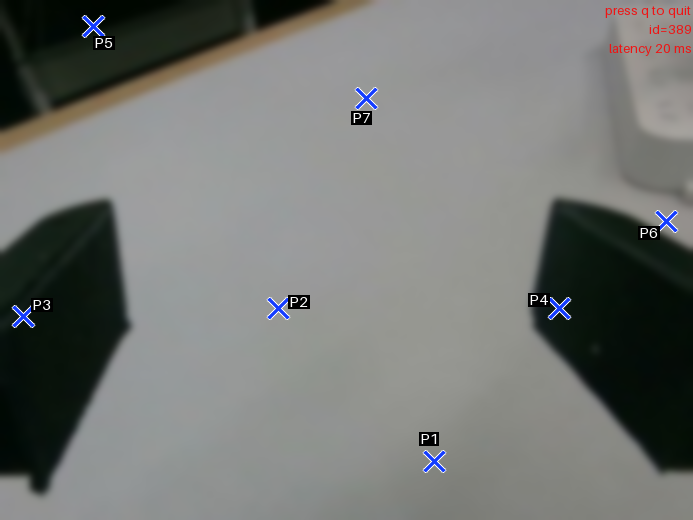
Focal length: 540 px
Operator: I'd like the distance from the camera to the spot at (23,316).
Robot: 6.9 cm
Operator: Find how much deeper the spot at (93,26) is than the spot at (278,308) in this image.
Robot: 136.1 cm
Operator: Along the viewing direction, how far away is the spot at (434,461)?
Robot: 19.5 cm
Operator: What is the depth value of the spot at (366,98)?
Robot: 43.2 cm
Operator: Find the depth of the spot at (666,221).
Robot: 28.4 cm
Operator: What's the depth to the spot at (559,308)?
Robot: 10.6 cm
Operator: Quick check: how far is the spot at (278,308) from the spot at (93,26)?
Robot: 173.3 cm
